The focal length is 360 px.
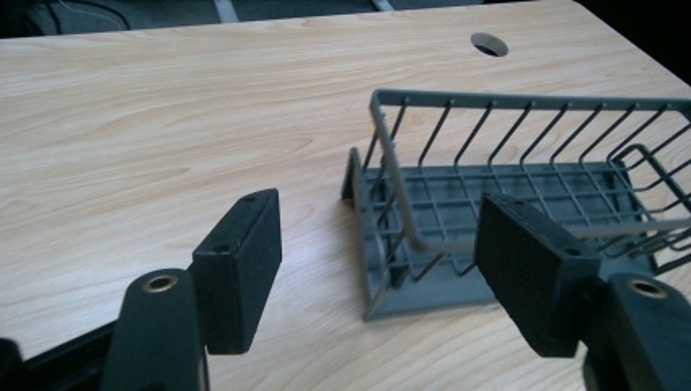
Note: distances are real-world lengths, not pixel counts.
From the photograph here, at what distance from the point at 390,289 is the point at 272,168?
12.7cm

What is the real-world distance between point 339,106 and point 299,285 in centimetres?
17.3

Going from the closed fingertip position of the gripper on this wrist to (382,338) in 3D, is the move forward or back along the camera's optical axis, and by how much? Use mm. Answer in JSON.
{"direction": "forward", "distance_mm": 101}

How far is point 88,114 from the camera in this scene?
269 millimetres

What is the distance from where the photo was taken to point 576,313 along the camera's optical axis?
0.222 feet

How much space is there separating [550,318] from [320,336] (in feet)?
0.53

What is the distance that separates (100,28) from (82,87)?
1.29 meters

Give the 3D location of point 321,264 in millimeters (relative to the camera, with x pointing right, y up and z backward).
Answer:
(-16, -45, -233)

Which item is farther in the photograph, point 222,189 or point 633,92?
point 633,92

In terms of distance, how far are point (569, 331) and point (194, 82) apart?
32.4cm

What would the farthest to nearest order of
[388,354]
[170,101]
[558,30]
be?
[558,30]
[170,101]
[388,354]

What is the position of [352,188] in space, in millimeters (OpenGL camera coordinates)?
(5, 5, -250)

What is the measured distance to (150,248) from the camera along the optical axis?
0.719ft

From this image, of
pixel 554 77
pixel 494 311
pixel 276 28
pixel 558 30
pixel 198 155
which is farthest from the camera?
pixel 558 30

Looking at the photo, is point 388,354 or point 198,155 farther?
point 198,155

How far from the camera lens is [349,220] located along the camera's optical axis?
25.7 cm

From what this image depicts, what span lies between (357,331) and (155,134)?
0.21 m

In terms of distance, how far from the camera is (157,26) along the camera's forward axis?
1325mm

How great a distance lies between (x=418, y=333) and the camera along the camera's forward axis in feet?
0.72

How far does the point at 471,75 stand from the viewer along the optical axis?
15.35 inches

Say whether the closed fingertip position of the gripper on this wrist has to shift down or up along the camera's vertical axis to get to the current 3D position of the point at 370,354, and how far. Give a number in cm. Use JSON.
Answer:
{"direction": "down", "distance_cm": 8.6}

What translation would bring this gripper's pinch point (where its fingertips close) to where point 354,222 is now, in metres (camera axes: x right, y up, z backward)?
(-0.003, -0.012, -0.143)

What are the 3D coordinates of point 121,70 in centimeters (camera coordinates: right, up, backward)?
(-19.3, 10.7, -30.1)

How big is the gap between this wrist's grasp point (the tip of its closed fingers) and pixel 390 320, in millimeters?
130

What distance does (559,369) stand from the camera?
0.22 m

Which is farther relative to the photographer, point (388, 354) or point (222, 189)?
point (222, 189)

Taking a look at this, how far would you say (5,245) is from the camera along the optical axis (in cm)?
20.5
